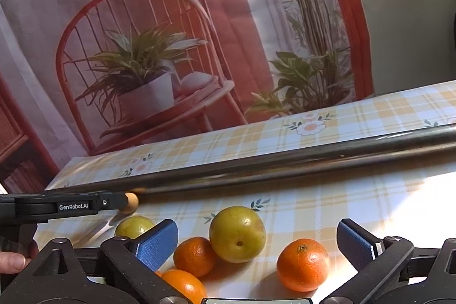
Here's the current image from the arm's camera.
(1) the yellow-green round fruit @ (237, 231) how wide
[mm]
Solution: around 45 mm
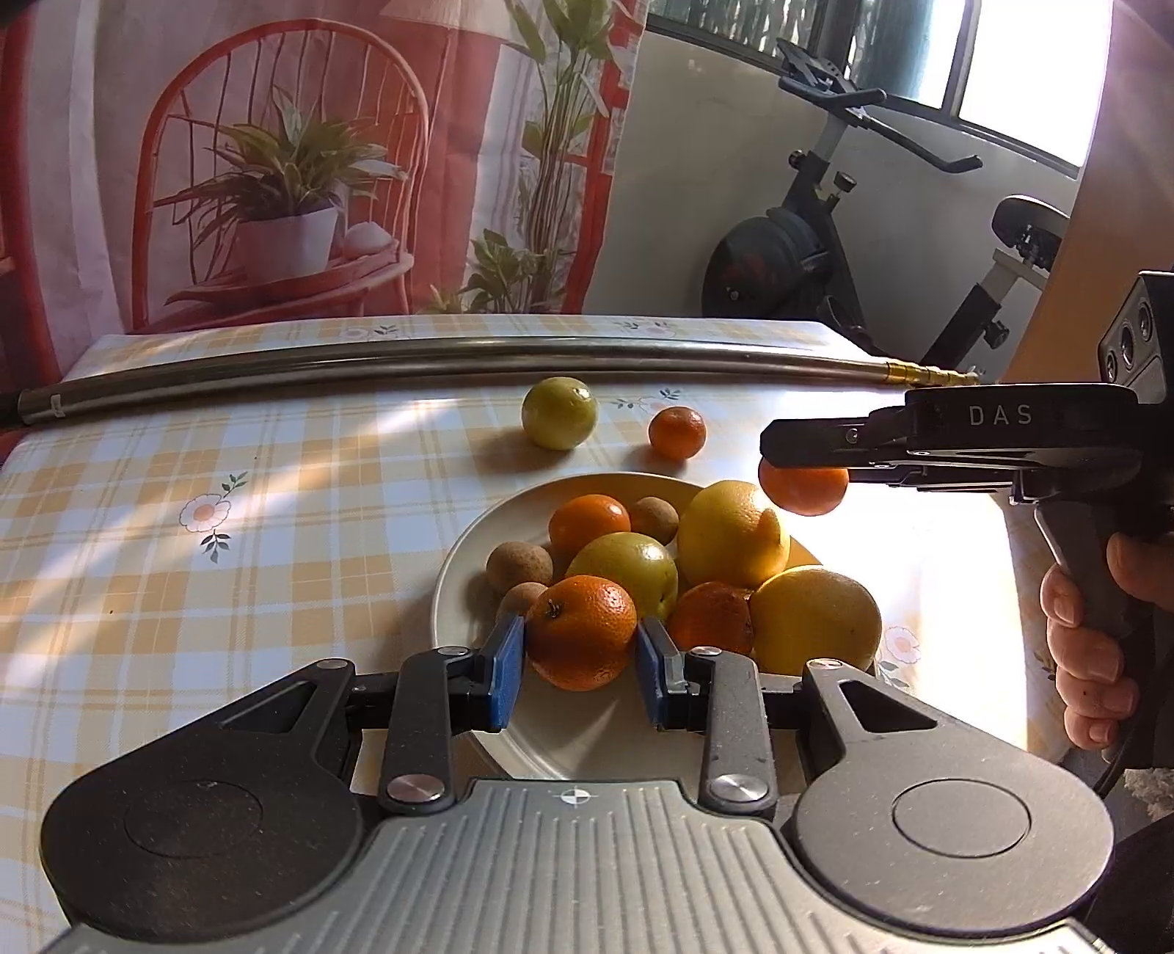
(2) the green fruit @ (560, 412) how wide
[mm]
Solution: around 46 mm
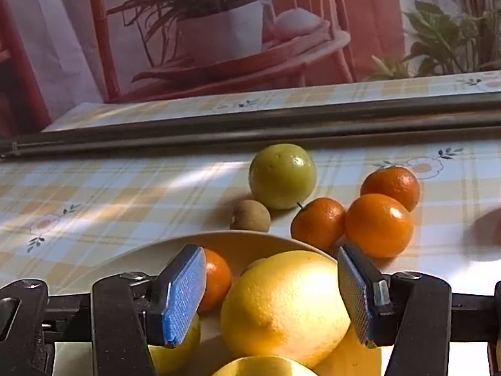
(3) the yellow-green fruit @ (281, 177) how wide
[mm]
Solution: around 46 mm
